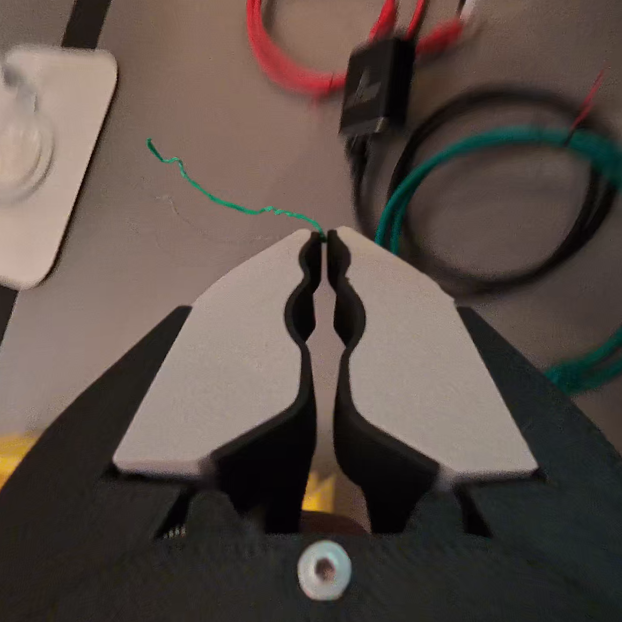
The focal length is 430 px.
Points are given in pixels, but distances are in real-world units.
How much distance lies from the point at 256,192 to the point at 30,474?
29.2 centimetres

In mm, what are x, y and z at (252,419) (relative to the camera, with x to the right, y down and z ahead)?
(-9, 17, 72)

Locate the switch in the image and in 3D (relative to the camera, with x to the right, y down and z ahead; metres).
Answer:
(375, 84), at (0.041, -0.144, 0.259)

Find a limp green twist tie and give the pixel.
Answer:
(220, 201)

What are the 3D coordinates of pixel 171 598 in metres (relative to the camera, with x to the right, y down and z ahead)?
(-0.015, 0.031, 0.051)

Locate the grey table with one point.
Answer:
(203, 45)

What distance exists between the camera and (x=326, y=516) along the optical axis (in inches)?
11.08

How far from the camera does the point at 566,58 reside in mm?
266

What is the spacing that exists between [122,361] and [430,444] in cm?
5.7

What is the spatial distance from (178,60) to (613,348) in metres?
0.403

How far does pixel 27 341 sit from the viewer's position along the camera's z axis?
0.394m

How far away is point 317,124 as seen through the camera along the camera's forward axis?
1.057 feet

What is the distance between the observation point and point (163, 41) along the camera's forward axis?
38.0cm

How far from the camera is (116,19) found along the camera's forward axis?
40.2 centimetres

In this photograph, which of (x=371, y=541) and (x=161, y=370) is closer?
(x=371, y=541)

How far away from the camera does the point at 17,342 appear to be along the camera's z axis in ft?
1.304

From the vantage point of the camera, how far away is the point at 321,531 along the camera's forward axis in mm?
275

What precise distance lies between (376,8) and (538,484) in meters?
0.362
